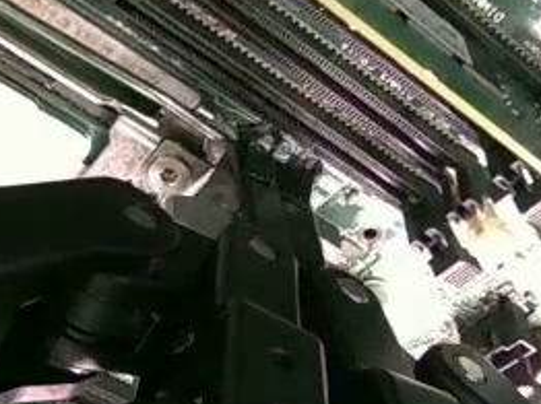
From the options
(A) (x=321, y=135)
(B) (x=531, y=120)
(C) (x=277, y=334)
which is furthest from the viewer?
(A) (x=321, y=135)

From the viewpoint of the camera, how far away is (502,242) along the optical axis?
153mm

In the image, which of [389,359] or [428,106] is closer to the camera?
[389,359]

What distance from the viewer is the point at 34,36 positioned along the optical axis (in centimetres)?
14.2

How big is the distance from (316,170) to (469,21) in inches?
1.62

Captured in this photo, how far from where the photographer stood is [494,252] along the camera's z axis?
6.07 inches

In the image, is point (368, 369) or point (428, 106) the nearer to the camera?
point (368, 369)

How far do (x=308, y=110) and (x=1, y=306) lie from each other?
75 millimetres

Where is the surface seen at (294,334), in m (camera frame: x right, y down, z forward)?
(0.003, 0.016, 0.100)

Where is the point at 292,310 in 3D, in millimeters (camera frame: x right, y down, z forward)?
(3, 15, 114)

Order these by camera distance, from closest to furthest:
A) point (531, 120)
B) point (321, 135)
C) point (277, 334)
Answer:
point (277, 334), point (531, 120), point (321, 135)

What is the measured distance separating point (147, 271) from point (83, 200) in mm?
13

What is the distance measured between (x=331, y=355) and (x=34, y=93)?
0.244 feet

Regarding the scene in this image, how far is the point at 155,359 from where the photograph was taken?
0.364 feet

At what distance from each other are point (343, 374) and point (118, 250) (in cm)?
3.4

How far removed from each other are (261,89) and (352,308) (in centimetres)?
4.5

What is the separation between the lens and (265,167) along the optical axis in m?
0.153

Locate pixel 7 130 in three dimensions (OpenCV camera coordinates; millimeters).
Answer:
(-49, -13, 150)

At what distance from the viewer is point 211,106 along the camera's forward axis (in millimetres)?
155

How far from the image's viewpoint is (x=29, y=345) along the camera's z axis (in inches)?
4.14

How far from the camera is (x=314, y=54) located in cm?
14.4

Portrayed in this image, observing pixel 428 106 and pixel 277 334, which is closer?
pixel 277 334

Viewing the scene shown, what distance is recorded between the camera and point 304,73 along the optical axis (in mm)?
146
